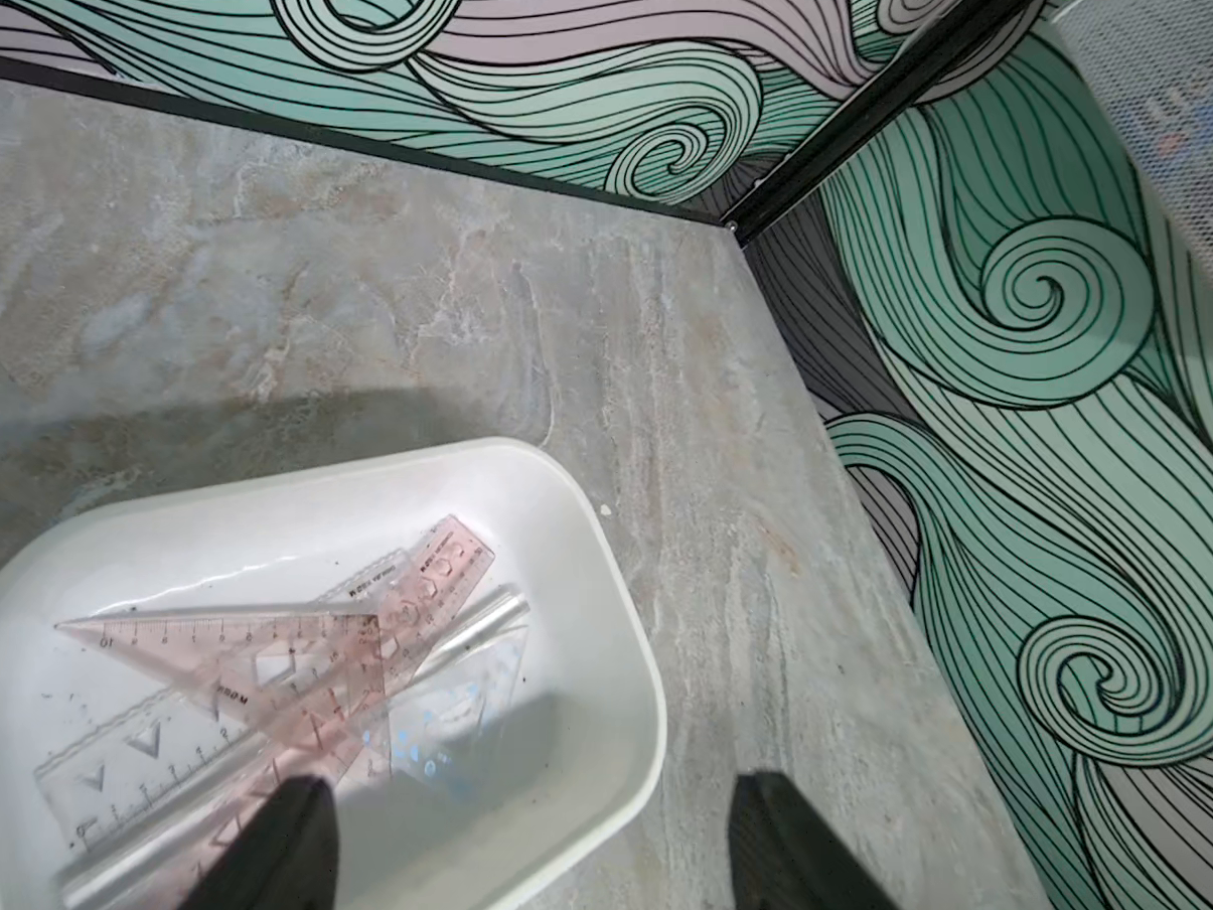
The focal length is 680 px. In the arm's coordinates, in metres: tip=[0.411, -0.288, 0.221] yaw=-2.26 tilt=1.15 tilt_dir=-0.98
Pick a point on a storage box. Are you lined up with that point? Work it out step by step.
Storage box: at (249, 499)
Spot straight below the gripper: (214, 874)
Error right in the picture ≈ -0.027 m, ignoring height (the point only appears right of the landing spot because of the viewpoint)
Error up in the picture ≈ 0.108 m
Picture right, in the arm's axes = (cos(yaw), sin(yaw)) = (cos(-2.26), sin(-2.26)) = (-0.636, -0.772)
Picture up, in the arm's axes = (-sin(yaw), cos(yaw)) = (0.772, -0.636)
Move = error right × picture right + error up × picture up = -0.027 × (-0.636, -0.772) + 0.108 × (0.772, -0.636) = (0.101, -0.048) m
New position = tip + move = (0.411, -0.288) + (0.101, -0.048) = (0.512, -0.336) m
Distance to move = √(0.101² + (-0.048)²) = 0.112 m
Lined up (within 0.02 m)? 0.112 ≥ 0.02, so no
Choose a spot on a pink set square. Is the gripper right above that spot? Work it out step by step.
Pink set square: at (249, 645)
Spot straight below the gripper: (214, 874)
Error right in the picture ≈ -0.005 m, ignoring height (the point only appears right of the landing spot because of the viewpoint)
Error up in the picture ≈ 0.076 m
Picture right, in the arm's axes = (cos(yaw), sin(yaw)) = (cos(-2.26), sin(-2.26)) = (-0.636, -0.772)
Picture up, in the arm's axes = (-sin(yaw), cos(yaw)) = (0.772, -0.636)
Move = error right × picture right + error up × picture up = -0.005 × (-0.636, -0.772) + 0.076 × (0.772, -0.636) = (0.062, -0.044) m
New position = tip + move = (0.411, -0.288) + (0.062, -0.044) = (0.473, -0.332) m
Distance to move = √(0.062² + (-0.044)²) = 0.076 m
Lined up (within 0.02 m)? 0.076 ≥ 0.02, so no
